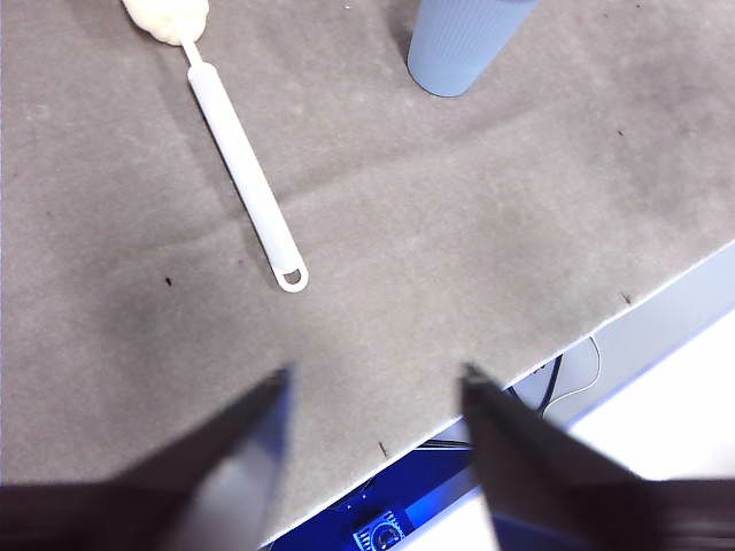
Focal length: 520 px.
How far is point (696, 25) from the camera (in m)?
0.56
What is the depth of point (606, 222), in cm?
41.5
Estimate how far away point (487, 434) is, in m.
0.11
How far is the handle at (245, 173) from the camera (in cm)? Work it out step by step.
Real span ≈ 16.8 cm
Edge pixels: (195, 61), (299, 290)
Span in pixels = √((299 - 195)² + (290 - 61)²) = 252 px
Distance = focal length · real span / span in pixels = 520 · 16.8 / 252 = 34.7 cm
